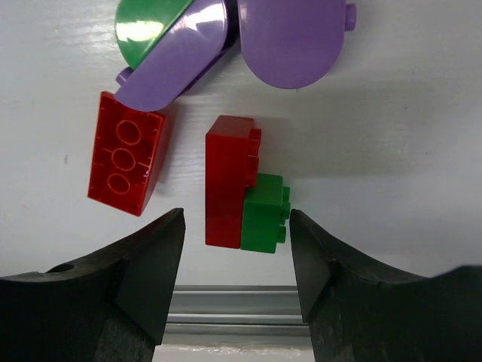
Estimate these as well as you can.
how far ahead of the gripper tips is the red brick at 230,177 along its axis 0.9 cm.
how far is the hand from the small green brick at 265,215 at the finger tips 1.5 cm.
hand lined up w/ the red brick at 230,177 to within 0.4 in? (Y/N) N.
